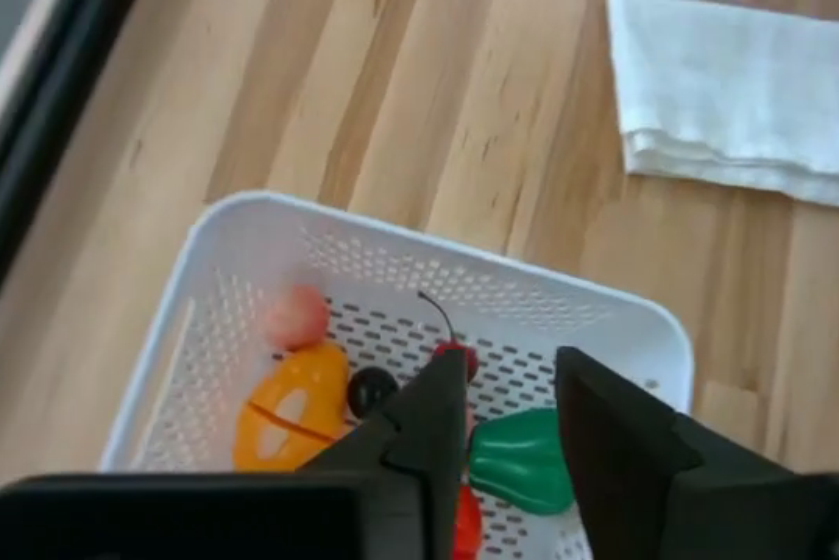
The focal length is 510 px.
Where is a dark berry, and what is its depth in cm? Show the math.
Pixel: (371, 392)
Edge pixels: (348, 404), (387, 372)
Span in pixels = sqrt((387 - 348)^2 + (404 - 372)^2) = 50 px
True span: about 2.3 cm
Distance from the camera = focal length * true span / span in pixels = 510 * 2.3 / 50 = 23.5 cm
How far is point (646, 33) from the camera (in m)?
0.309
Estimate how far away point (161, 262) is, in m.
0.251
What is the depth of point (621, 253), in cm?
29.3
